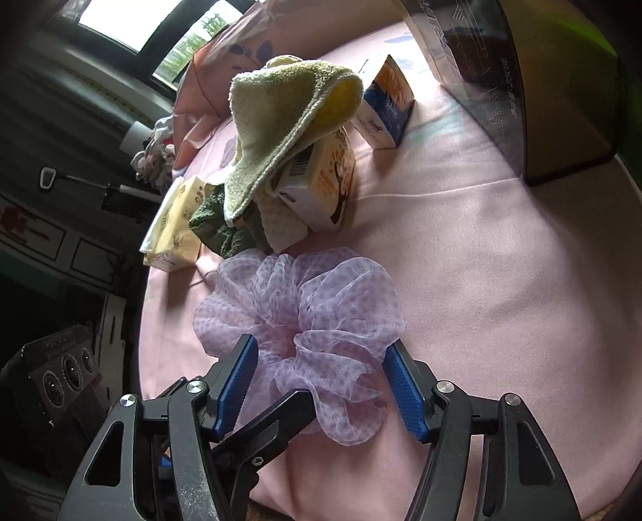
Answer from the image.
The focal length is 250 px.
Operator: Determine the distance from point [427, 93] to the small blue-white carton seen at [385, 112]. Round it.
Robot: 7 cm
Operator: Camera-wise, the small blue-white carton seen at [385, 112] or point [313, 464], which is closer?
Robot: point [313, 464]
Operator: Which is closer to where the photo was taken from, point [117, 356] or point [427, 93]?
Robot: point [427, 93]
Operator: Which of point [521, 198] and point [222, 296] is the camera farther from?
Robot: point [222, 296]
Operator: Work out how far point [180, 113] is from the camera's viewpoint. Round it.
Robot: 49 cm
